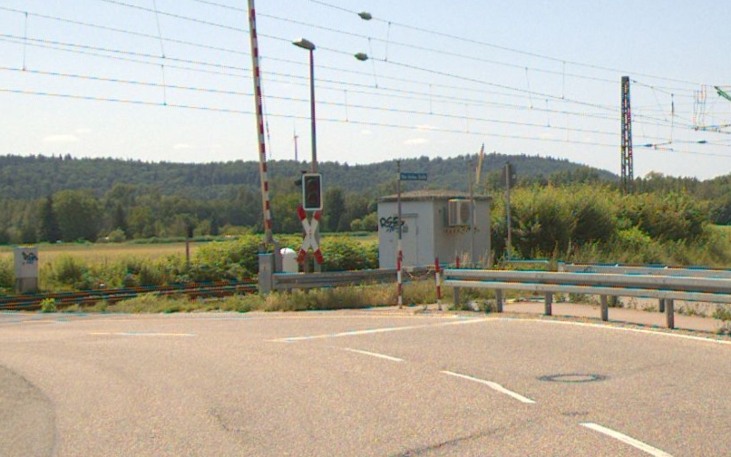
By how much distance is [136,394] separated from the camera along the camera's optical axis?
49.6 feet

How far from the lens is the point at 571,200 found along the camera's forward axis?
4165 cm

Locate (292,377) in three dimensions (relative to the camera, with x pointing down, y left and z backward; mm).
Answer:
(1538, 770, -16088)

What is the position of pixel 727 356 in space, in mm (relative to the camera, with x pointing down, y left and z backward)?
(1414, -4154, -16522)

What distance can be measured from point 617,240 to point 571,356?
2649 centimetres

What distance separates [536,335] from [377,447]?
394 inches

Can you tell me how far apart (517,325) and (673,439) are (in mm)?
11781

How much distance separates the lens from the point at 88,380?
17.3m

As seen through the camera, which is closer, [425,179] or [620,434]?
[620,434]

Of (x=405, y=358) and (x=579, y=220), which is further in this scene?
(x=579, y=220)

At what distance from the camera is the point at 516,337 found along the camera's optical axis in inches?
780

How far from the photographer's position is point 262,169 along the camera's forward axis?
32744mm

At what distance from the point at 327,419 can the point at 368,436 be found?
4.41 ft

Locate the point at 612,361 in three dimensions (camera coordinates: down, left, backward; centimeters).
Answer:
(143, -277, -1629)

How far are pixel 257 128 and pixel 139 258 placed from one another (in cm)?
2413

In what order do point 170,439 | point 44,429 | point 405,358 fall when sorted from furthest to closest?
1. point 405,358
2. point 44,429
3. point 170,439

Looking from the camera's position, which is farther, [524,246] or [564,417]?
[524,246]

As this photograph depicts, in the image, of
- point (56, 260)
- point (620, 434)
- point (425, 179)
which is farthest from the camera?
point (56, 260)

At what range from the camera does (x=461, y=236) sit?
123 ft

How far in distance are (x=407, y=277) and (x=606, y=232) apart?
12697 millimetres

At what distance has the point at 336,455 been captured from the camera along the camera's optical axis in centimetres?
1023

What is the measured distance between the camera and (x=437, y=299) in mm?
31621

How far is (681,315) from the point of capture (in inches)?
888
